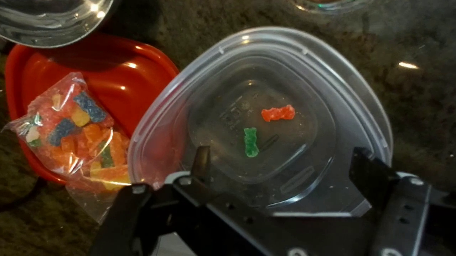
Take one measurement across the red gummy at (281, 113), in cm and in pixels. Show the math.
Real size ≈ 3.1 cm
Endpoints: (262, 117), (295, 111)
Size in the image = sqrt((295 - 262)^2 + (117 - 111)^2) = 34 px
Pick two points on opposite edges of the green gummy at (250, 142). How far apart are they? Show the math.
Real size ≈ 3.0 cm
Endpoints: (249, 127), (252, 157)
Size in the image = sqrt((252 - 249)^2 + (157 - 127)^2) = 30 px
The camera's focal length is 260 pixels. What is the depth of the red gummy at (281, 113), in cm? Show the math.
Depth = focal length * real size / size in the image = 260 * 3.1 / 34 = 23.7 cm
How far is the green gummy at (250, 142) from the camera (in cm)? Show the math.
Depth = focal length * real size / size in the image = 260 * 3.0 / 30 = 26.0 cm
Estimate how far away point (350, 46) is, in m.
0.226
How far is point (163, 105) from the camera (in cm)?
16.4
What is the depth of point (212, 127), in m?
0.254
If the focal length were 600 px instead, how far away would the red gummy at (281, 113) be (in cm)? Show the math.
Depth = focal length * real size / size in the image = 600 * 3.1 / 34 = 54.7 cm
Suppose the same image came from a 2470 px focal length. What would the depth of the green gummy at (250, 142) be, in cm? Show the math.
Depth = focal length * real size / size in the image = 2470 * 3.0 / 30 = 247.0 cm
